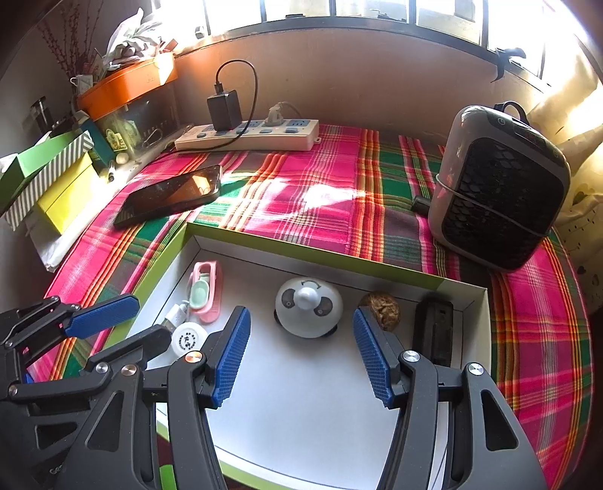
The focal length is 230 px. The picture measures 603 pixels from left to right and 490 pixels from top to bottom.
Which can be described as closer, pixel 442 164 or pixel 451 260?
pixel 442 164

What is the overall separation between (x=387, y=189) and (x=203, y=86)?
1.578ft

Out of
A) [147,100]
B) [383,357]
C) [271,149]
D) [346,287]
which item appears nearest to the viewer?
[383,357]

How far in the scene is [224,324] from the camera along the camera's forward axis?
158 millimetres

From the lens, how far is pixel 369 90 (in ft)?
1.092

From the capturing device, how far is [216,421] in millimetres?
114

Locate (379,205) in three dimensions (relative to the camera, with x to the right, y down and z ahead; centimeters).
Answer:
(8.3, -4.9, 22.8)

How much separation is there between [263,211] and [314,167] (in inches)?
3.97

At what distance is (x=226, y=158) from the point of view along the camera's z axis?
12.76 inches

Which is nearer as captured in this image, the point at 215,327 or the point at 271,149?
the point at 215,327

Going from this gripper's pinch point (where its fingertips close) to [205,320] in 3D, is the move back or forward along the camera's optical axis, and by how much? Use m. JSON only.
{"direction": "forward", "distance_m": 0.026}

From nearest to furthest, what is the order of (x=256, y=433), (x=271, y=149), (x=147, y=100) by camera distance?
(x=256, y=433) < (x=271, y=149) < (x=147, y=100)

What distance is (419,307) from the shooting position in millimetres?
145

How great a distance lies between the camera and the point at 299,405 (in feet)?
0.398

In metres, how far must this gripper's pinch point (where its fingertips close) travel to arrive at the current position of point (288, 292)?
0.025

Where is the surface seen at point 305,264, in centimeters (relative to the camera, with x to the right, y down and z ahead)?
(0.4, 0.8, 16.6)

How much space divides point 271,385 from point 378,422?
7.3 cm

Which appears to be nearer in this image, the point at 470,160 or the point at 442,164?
the point at 470,160

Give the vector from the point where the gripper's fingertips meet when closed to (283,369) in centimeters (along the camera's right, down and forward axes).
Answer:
(-1.1, 3.9, 0.7)

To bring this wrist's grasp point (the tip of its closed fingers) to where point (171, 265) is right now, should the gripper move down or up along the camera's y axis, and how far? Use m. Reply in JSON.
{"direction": "up", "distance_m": 0.026}

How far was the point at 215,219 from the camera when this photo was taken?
0.756 ft

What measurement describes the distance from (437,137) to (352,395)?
440 mm

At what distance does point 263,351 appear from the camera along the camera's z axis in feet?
0.475

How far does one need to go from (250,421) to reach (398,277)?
13.4 cm

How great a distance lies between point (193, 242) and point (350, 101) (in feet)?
1.230

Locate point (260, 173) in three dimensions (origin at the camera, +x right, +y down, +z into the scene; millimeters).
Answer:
(-49, -99, 278)

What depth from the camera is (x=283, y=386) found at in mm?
130
